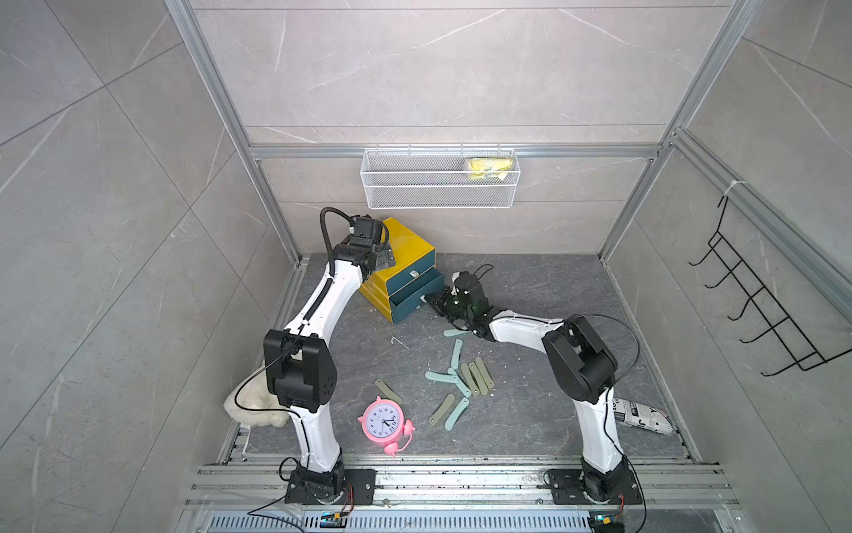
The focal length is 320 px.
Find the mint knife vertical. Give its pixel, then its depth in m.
(455, 356), 0.960 m
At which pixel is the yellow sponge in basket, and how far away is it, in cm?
(480, 168), 86.5 cm
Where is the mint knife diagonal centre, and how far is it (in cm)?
(463, 389), 89.7 cm
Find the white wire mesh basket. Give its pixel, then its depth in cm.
(463, 178), 91.2 cm
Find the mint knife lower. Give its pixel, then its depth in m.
(451, 422), 0.844 m
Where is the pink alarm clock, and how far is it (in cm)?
(384, 421), 82.2 cm
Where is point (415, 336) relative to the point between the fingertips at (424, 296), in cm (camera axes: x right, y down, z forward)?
-2.9, 12.5, 4.5
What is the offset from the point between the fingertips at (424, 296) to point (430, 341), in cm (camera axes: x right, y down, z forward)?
1.8, 13.9, 3.7
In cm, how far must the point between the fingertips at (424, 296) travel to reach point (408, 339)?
14.9
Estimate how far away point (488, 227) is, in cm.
117.6
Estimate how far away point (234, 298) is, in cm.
89.9
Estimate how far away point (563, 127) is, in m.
0.898
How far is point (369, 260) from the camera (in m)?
0.659
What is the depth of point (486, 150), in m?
0.911
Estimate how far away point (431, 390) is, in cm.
90.2
